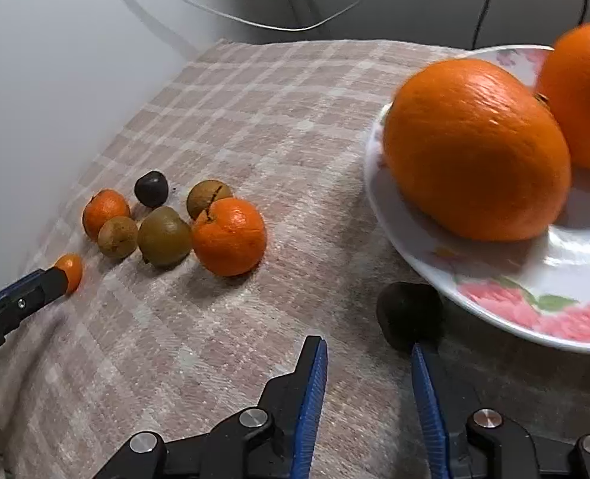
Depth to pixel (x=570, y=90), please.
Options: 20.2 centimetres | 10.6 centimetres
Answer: 10.6 centimetres
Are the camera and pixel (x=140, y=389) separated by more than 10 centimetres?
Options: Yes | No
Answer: Yes
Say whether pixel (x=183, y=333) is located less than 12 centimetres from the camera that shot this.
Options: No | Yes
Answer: No
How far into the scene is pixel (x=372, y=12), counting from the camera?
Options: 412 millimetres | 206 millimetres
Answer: 412 millimetres
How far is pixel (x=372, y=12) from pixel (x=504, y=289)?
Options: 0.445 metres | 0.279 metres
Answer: 0.445 metres
